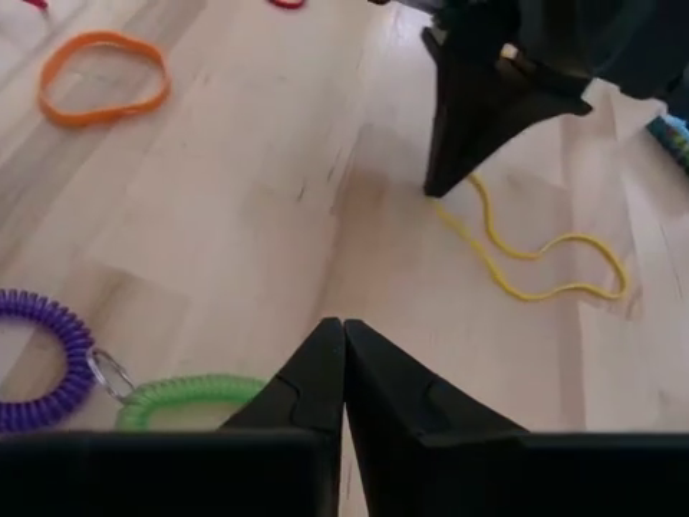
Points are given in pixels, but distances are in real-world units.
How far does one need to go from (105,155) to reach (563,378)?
23.5cm

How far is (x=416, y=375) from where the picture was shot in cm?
7.6

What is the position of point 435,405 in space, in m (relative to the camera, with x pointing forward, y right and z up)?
(0.066, 0.013, -0.021)

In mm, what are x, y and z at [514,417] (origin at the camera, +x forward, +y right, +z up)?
(210, 74, -70)

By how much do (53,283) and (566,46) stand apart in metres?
0.210

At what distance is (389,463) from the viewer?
6.9 centimetres

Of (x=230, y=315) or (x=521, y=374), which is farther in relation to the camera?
(x=521, y=374)

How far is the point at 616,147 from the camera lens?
350mm

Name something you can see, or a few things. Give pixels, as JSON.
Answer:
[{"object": "green coiled band", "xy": [191, 395]}]

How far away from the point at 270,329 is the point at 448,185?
121mm

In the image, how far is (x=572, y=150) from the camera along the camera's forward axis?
0.327m

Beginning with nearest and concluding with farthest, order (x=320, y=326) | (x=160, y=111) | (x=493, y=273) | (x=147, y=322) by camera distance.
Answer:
(x=320, y=326) → (x=147, y=322) → (x=160, y=111) → (x=493, y=273)

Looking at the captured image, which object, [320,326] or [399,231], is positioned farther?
[399,231]

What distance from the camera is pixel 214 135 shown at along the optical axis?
0.222m

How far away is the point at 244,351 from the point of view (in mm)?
178

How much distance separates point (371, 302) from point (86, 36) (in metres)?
0.190

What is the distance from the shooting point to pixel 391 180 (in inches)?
9.89

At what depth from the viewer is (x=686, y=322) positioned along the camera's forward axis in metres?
0.283
